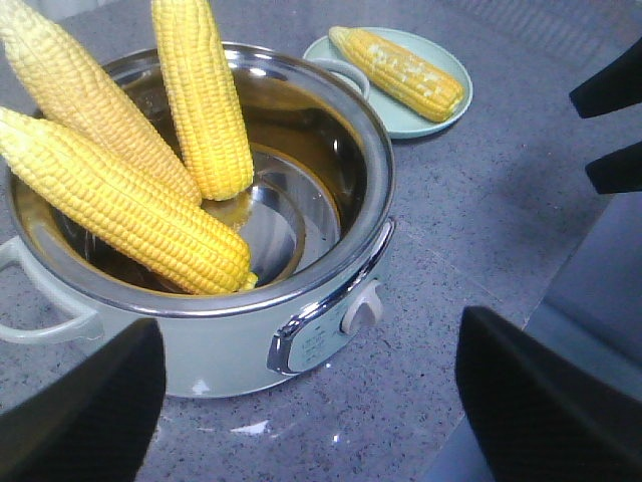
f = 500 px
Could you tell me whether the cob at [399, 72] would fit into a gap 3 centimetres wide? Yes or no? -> no
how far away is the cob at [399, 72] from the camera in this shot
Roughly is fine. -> 56 centimetres
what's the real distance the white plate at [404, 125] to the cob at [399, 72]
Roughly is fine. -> 6 centimetres
